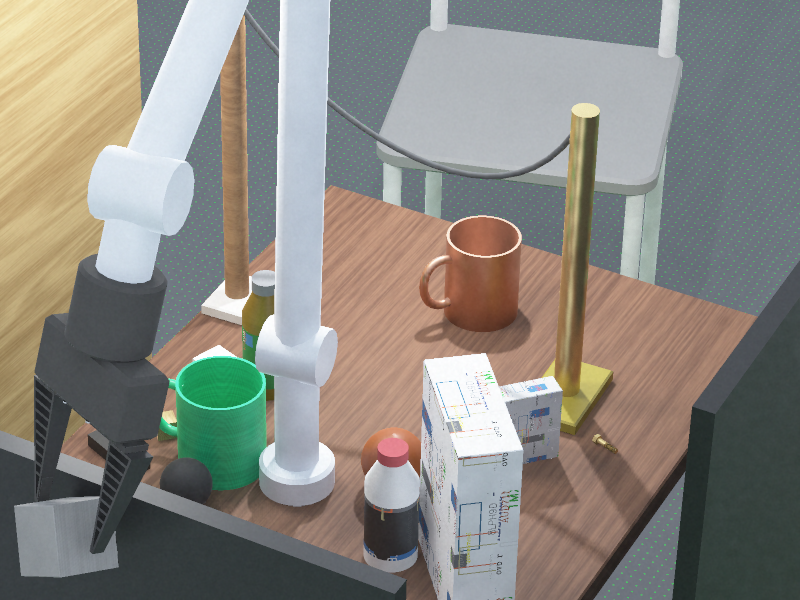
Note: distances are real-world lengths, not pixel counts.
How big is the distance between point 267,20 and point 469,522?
3034 mm

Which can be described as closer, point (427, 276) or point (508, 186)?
point (427, 276)

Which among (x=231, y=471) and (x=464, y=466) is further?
(x=231, y=471)

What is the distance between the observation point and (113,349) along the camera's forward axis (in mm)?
2122

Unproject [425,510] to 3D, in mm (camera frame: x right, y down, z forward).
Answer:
(25, 206, 2648)

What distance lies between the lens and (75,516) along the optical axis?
2199mm

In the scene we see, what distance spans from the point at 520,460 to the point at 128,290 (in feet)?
1.678

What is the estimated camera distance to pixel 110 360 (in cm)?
212.6

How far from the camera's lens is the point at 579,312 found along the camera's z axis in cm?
281.5

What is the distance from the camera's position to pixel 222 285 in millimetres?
3033

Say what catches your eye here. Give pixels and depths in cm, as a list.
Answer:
- box [468, 481]: 247.3 cm
- mug [221, 418]: 270.8 cm

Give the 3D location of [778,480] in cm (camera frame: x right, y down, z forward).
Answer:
(33.7, 16.1, 240.5)

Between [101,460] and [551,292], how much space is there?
575 mm

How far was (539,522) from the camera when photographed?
2730 millimetres

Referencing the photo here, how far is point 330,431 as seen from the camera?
2845 millimetres

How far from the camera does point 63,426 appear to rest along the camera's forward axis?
222.6 centimetres

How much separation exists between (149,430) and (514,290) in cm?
91.2
